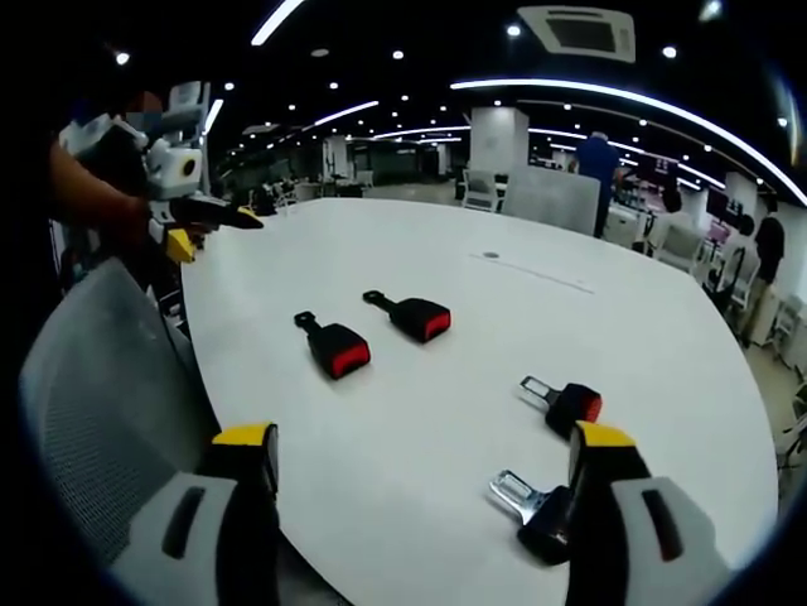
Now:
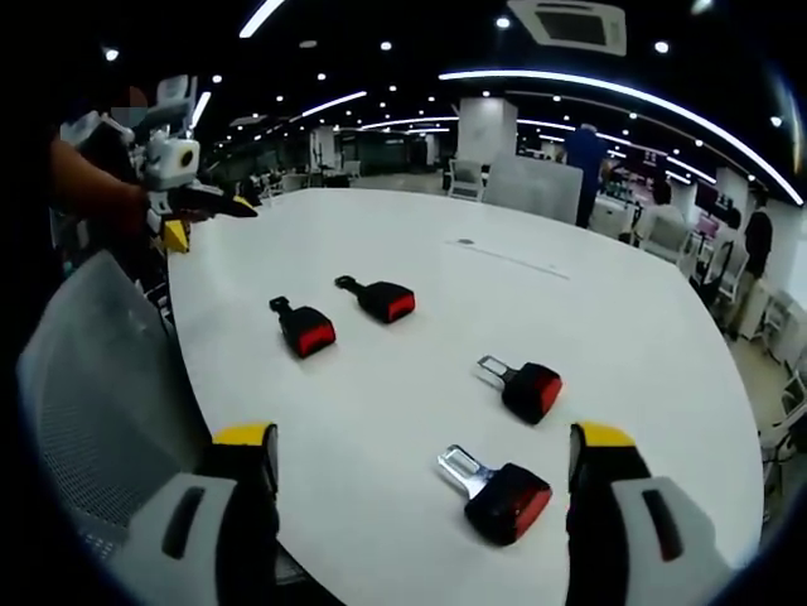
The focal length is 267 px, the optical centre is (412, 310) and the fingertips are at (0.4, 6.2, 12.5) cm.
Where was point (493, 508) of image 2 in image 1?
[548, 531]
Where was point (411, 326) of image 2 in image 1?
[447, 345]
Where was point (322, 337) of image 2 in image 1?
[357, 358]
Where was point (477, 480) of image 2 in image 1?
[529, 504]
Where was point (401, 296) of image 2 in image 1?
[437, 314]
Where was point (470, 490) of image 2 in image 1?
[524, 515]
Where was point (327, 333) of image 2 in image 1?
[362, 354]
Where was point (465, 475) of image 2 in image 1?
[518, 500]
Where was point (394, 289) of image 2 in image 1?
[428, 307]
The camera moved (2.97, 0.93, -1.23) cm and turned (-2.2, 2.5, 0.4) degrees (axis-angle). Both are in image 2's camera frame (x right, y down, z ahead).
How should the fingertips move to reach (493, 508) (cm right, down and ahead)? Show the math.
Match in image 1: (548, 531)
Lens distortion: too large to triangulate
Depth ≈ 12.4 cm
Right of the camera ≈ 4.9 cm
Down from the camera ≈ 12.0 cm
From the fingertips = (right, down, depth) - fingertips = (4.9, 12.0, 12.4) - (0.4, 6.2, 12.5) = (4.5, 5.8, -0.1) cm
Between the fingers? no
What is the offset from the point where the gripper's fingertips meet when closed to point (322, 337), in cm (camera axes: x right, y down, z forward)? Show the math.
Match in image 1: (357, 358)
Lens distortion: too large to triangulate
Depth ≈ 28.1 cm
Right of the camera ≈ -10.0 cm
Down from the camera ≈ 3.0 cm
From the fingertips = (right, down, depth) - fingertips = (-10.0, 3.0, 28.1) - (0.4, 6.2, 12.5) = (-10.4, -3.2, 15.6) cm
Between the fingers? no
